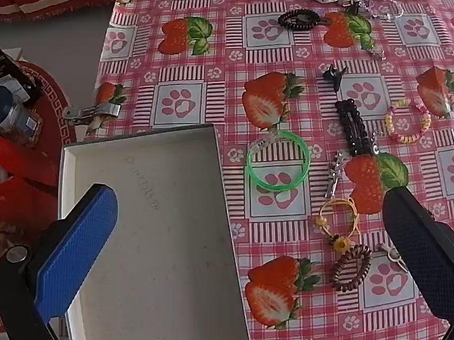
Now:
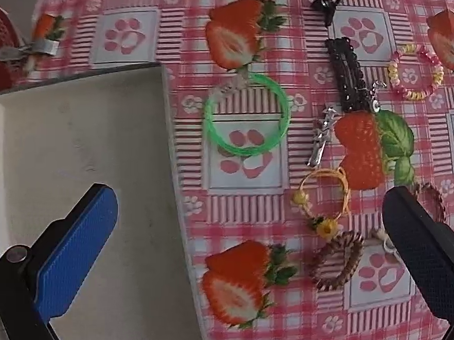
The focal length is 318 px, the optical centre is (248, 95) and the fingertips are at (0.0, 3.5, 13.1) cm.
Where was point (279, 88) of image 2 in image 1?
[301, 141]
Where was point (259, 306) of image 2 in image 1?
[290, 309]
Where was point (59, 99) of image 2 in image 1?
[125, 151]
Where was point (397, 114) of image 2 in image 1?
[393, 155]
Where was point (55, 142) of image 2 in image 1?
[123, 186]
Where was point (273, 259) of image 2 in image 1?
[300, 270]
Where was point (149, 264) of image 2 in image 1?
[203, 278]
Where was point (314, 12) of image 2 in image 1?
[326, 81]
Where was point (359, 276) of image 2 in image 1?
[370, 281]
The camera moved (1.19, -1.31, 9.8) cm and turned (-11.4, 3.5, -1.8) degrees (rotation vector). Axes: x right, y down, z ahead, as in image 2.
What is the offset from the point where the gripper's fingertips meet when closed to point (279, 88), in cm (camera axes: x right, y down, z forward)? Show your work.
Match in image 1: (301, 141)
Lens distortion: small
With the camera's turn undone = (301, 141) rotated by (11.4, -3.5, 1.8) degrees = (280, 79)
Shift in y = 79 - 88 = -9 px, too small to triangulate
Depth ≈ 29.6 cm
Right of the camera = (x - centre x) · depth / focal length = (279 - 248) · 29.6 / 318 = 2.9 cm
Down from the camera = (y - centre y) · depth / focal length = (88 - 95) · 29.6 / 318 = -0.7 cm
Offset = (right, down, depth) - fingertips = (2.9, -0.7, 29.6) - (0.0, 3.5, 13.1) = (2.9, -4.2, 16.5) cm
Between the fingers? no
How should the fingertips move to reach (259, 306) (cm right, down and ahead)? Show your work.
Match in image 1: (290, 309)
Lens distortion: too large to triangulate
Depth ≈ 24.1 cm
Right of the camera ≈ 1.0 cm
Down from the camera ≈ 19.0 cm
Offset = (right, down, depth) - fingertips = (1.0, 19.0, 24.1) - (0.0, 3.5, 13.1) = (1.0, 15.5, 11.0) cm
Between the fingers? no
